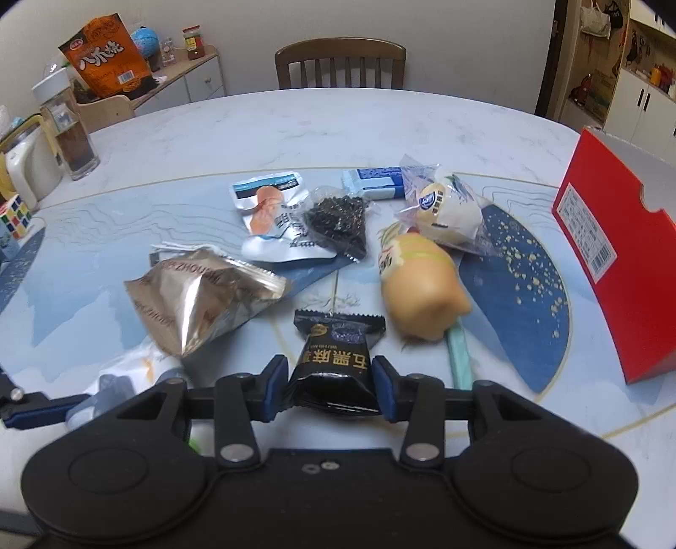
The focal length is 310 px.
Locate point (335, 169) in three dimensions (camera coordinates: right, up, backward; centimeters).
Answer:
(0.3, 12.5, -31.2)

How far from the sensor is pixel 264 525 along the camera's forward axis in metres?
0.039

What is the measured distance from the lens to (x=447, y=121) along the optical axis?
0.397m

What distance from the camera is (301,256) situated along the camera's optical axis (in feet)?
0.731

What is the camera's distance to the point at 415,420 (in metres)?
0.069

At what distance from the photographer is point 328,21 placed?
77.9 centimetres

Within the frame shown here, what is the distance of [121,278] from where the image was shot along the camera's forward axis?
232mm

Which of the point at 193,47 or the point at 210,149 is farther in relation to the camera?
the point at 193,47

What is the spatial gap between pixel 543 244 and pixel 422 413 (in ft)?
0.827

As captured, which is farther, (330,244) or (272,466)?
(330,244)

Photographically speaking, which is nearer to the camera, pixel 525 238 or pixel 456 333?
pixel 456 333

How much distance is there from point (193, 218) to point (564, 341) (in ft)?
1.092

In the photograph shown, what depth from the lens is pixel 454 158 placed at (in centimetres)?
32.9

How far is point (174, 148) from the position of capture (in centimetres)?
38.1

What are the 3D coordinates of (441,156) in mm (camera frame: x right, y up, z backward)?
(129, 156, -330)

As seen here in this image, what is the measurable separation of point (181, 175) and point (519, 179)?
0.401 meters

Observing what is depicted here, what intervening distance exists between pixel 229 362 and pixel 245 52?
1.164m

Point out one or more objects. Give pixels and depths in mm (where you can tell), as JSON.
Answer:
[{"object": "gold foil bag", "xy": [199, 296], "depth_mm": 154}, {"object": "small black snack packet", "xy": [336, 359], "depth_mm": 129}, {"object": "glass jar", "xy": [70, 127]}, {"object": "wooden chair", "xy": [340, 48], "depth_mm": 819}, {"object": "bread packet", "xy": [444, 211], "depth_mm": 208}, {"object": "kettle", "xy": [25, 165]}]
